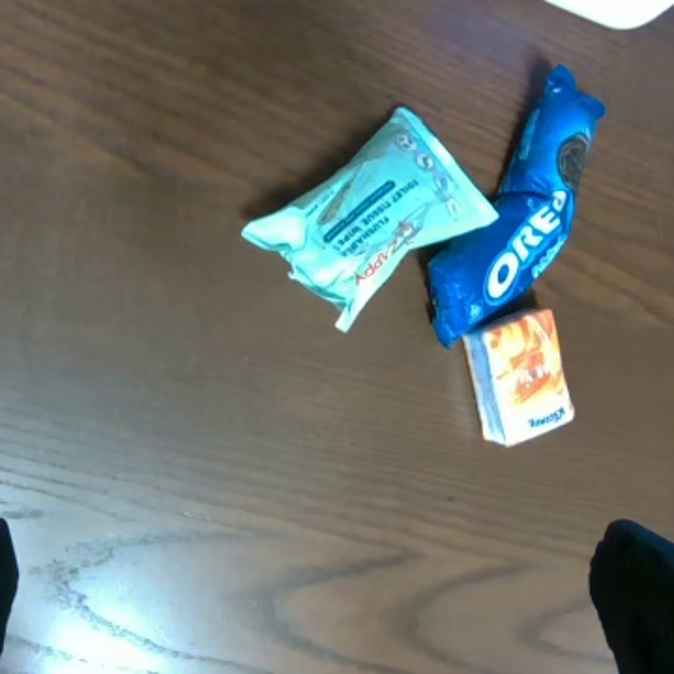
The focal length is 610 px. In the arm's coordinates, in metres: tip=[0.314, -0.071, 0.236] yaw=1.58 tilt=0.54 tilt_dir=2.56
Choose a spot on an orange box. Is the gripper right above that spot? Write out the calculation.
Orange box: pixel (513, 354)
Spot straight below the gripper: (152, 393)
Error right in the picture: about 0.206 m
Error up in the picture: about 0.022 m
Picture right, in the arm's axes = (cos(yaw), sin(yaw)) = (cos(1.58), sin(1.58)) = (-0.009, 1.000)
Picture up, in the arm's axes = (-sin(yaw), cos(yaw)) = (-1.000, -0.009)
Move = error right * picture right + error up * picture up = 0.206 * (-0.009, 1.000) + 0.022 * (-1.000, -0.009) = (-0.024, 0.206) m
Target = tip + move = (0.314, -0.071) + (-0.024, 0.206) = (0.290, 0.135) m
Distance to move = sqrt((-0.024)^2 + 0.206^2) = 0.207 m
Lined up (within 0.02 m)? 0.207 >= 0.02, so no
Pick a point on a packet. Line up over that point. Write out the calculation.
Packet: pixel (401, 199)
Spot straight below the gripper: (152, 393)
Error right in the picture: about 0.122 m
Error up in the picture: about 0.104 m
Picture right, in the arm's axes = (cos(yaw), sin(yaw)) = (cos(1.58), sin(1.58)) = (-0.009, 1.000)
Picture up, in the arm's axes = (-sin(yaw), cos(yaw)) = (-1.000, -0.009)
Move = error right * picture right + error up * picture up = 0.122 * (-0.009, 1.000) + 0.104 * (-1.000, -0.009) = (-0.105, 0.121) m
Target = tip + move = (0.314, -0.071) + (-0.105, 0.121) = (0.209, 0.050) m
Distance to move = sqrt((-0.105)^2 + 0.121^2) = 0.160 m
Lined up before moving (within 0.02 m)? 0.160 >= 0.02, so no
